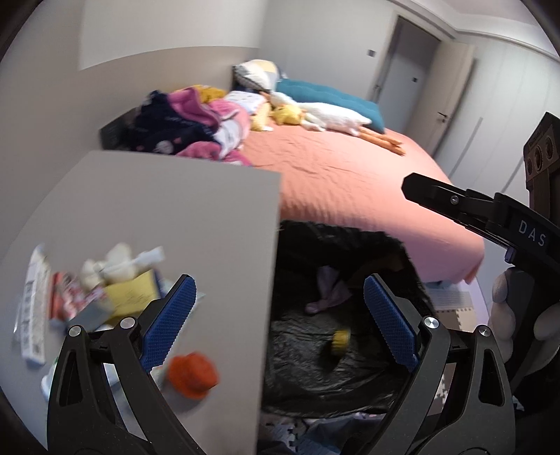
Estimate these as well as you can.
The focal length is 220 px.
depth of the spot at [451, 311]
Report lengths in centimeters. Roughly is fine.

107

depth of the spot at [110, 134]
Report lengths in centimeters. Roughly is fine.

42

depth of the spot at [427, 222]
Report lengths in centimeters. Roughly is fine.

92

